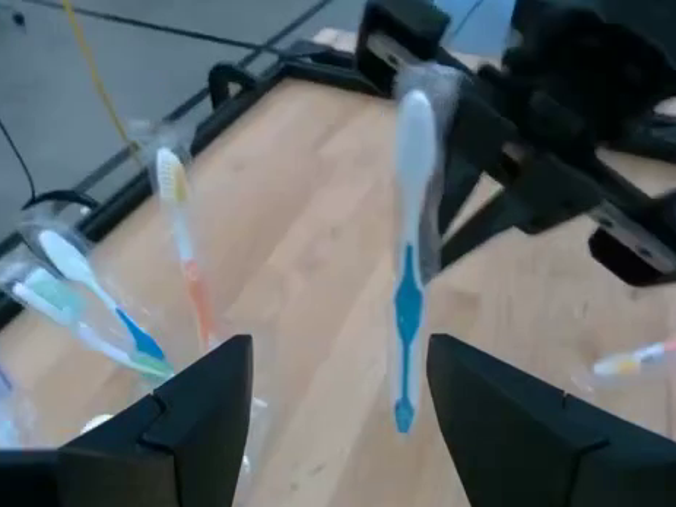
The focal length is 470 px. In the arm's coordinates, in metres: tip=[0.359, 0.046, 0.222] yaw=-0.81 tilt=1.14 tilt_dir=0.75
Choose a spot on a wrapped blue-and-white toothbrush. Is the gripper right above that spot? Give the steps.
Wrapped blue-and-white toothbrush: at (408, 263)
Going straight down, the gripper lands: below the image
Gap right in the image ≈ 0.036 m
Gap up in the image ≈ 0.073 m
Image right, in the arm's axes = (cos(yaw), sin(yaw)) = (cos(-0.81), sin(-0.81)) = (0.689, -0.724)
Image up, in the arm's axes = (-sin(yaw), cos(yaw)) = (0.724, 0.689)
Move = gap right × image right + gap up × image up = 0.036 × (0.689, -0.724) + 0.073 × (0.724, 0.689) = (0.078, 0.024) m
Goal = tip + move = (0.359, 0.046) + (0.078, 0.024) = (0.437, 0.070) m
Length of the move = √(0.078² + 0.024²) = 0.082 m
Lined up (within 0.02 m)? 0.082 ≥ 0.02, so no
